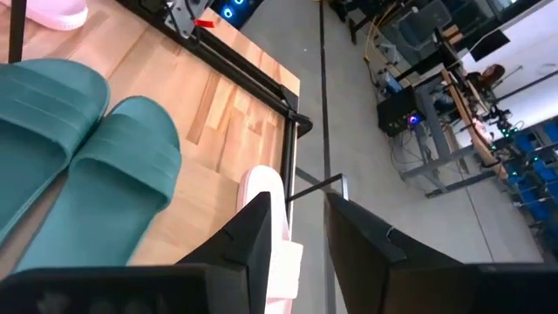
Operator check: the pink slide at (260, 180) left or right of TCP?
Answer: The pink slide at (260, 180)? left.
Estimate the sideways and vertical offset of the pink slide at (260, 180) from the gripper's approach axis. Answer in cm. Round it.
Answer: It's 4 cm to the left and 14 cm down.
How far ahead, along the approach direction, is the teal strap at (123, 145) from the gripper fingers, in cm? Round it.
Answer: Roughly 18 cm.
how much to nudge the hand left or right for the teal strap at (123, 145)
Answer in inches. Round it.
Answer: About 7 in to the left, I think.
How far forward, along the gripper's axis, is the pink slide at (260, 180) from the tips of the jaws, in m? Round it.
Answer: The pink slide at (260, 180) is 0.31 m ahead.
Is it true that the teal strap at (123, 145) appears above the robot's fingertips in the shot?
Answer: Yes.
